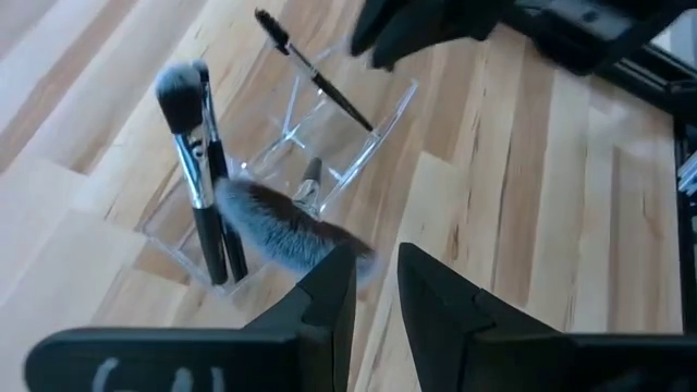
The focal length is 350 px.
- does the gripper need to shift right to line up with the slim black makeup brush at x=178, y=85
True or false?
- False
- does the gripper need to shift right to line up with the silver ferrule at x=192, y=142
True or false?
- False
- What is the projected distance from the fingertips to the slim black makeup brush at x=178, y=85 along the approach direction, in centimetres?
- About 5.3 cm
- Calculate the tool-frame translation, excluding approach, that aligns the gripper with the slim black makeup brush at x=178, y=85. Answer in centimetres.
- Left 8.0 cm and up 5.0 cm
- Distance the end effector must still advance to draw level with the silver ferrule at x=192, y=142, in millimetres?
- About 64 mm
